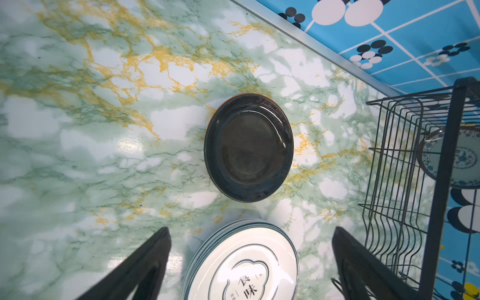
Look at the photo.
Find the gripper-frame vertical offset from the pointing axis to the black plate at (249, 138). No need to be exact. It's 3 cm down in the gripper's frame.
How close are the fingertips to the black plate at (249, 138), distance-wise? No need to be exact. About 18 cm from the black plate.
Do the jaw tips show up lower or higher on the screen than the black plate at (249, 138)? In the 2D image, the jaw tips appear lower than the black plate at (249, 138).
